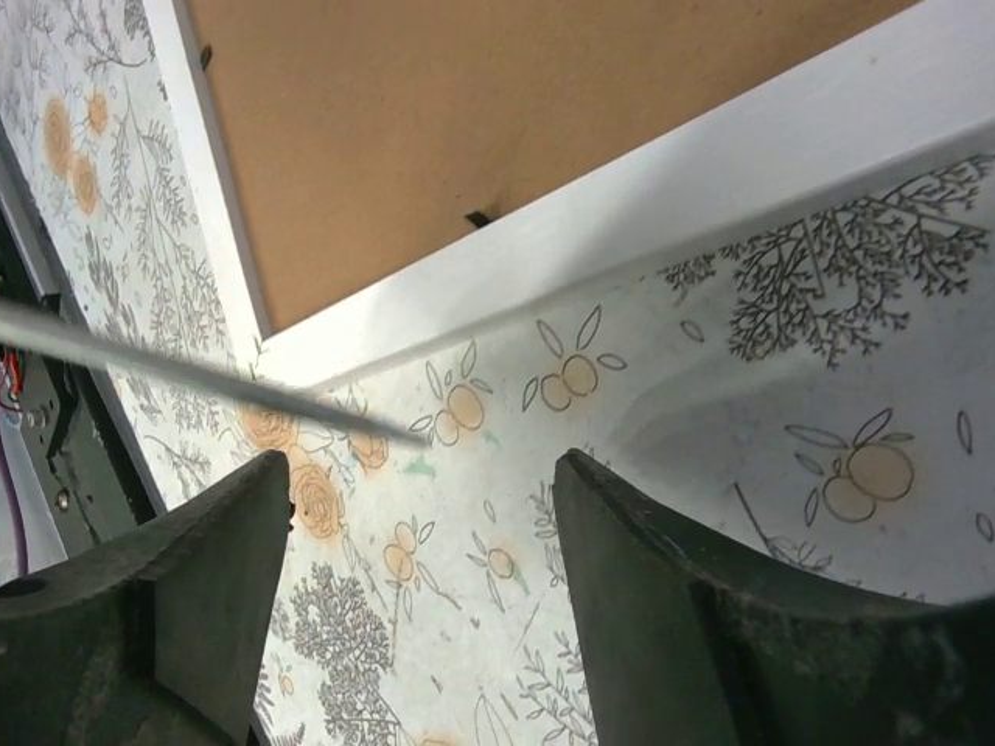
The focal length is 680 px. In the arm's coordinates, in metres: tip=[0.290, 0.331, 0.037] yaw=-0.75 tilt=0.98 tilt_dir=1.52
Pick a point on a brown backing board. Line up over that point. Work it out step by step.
Brown backing board: pixel (415, 112)
Going straight down, the gripper lands at: (510, 434)
Error right in the image ≈ -0.011 m
Error up in the image ≈ 0.078 m
Image right, in the arm's axes = (cos(yaw), sin(yaw)) = (cos(-0.75), sin(-0.75)) = (0.732, -0.682)
Image up, in the arm's axes = (-sin(yaw), cos(yaw)) = (0.682, 0.732)
Move = error right · image right + error up · image up = -0.011 · (0.732, -0.682) + 0.078 · (0.682, 0.732) = (0.045, 0.065) m
Target = tip + move = (0.290, 0.331) + (0.045, 0.065) = (0.335, 0.396) m
Length of the move = √(0.045² + 0.065²) = 0.079 m
Already lined up (within 0.02 m)? 0.079 ≥ 0.02, so no
